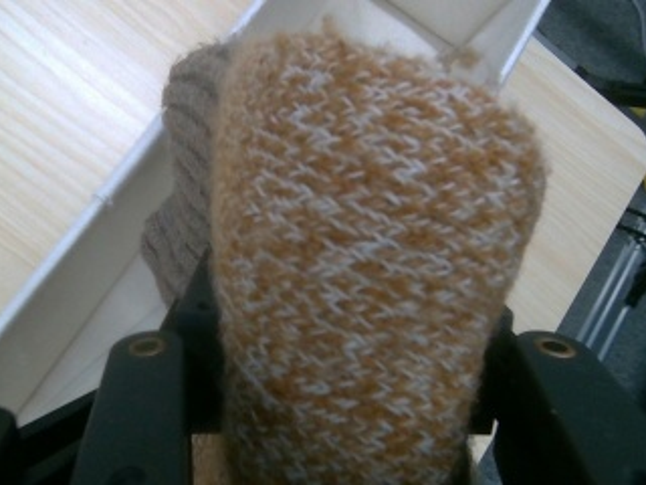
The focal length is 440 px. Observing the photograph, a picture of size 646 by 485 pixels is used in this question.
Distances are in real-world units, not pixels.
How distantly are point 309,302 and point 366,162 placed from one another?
0.073ft

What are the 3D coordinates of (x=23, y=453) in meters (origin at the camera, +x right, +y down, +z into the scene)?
(-0.043, 0.030, 0.059)

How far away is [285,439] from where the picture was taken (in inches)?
2.76

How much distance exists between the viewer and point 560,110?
13.06 inches

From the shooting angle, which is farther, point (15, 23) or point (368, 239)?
point (15, 23)

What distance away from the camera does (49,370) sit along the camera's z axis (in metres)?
0.23

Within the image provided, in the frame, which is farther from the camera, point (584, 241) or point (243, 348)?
point (584, 241)

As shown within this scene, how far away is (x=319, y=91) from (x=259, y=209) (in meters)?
0.02

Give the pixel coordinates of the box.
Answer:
[87, 304]

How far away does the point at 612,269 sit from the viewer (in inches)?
47.73

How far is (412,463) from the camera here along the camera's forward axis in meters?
0.07

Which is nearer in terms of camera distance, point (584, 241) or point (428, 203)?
point (428, 203)

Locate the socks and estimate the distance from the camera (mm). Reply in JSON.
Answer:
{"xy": [360, 251], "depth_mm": 66}

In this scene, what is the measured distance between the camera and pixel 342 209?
0.214 ft

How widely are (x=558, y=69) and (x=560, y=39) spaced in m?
1.07

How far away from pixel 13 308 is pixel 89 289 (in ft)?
0.19

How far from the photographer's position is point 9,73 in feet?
0.79

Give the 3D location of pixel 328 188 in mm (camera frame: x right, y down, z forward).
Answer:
(1, -8, 66)

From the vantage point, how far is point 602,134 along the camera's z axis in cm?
33.8
